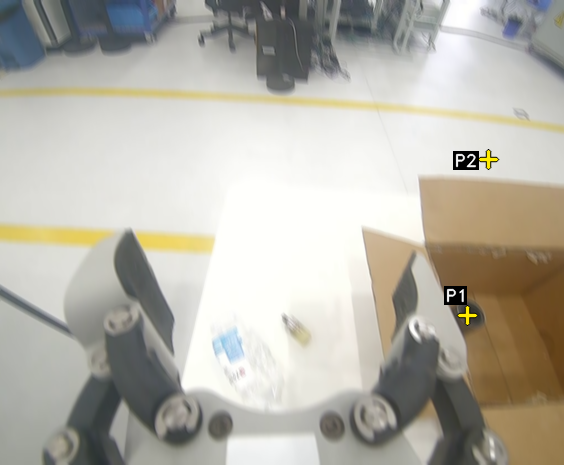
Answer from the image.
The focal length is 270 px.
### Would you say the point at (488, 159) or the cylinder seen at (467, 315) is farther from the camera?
the point at (488, 159)

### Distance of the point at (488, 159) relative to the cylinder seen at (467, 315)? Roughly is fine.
approximately 200 cm

